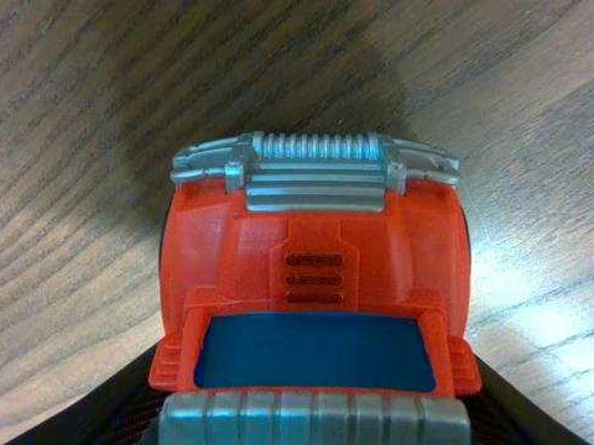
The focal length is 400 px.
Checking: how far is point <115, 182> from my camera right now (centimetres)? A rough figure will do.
11
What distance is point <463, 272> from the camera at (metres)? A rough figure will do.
0.08
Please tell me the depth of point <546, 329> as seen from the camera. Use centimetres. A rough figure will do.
12
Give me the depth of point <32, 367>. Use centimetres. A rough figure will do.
14
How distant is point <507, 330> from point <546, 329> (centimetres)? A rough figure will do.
1
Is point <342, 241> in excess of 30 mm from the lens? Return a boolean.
True
